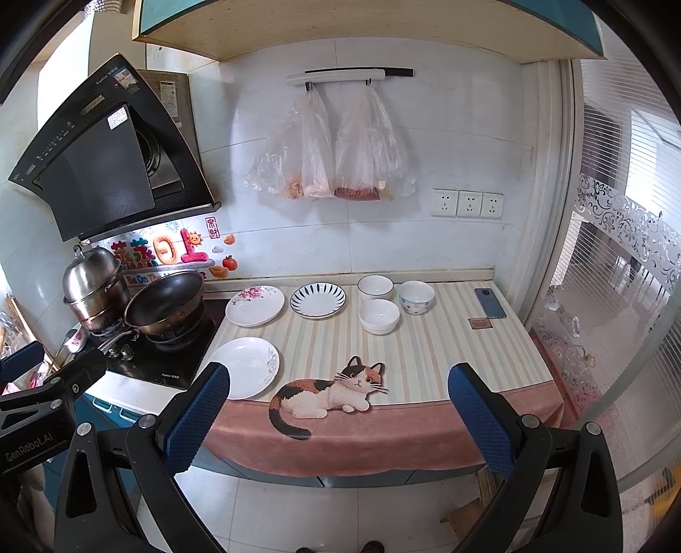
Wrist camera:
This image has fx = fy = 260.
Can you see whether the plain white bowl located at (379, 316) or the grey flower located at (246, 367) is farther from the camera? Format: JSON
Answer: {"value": "plain white bowl"}
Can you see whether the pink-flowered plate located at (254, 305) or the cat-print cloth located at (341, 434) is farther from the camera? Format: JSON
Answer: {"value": "pink-flowered plate"}
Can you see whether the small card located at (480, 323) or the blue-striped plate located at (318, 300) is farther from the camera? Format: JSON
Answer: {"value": "blue-striped plate"}
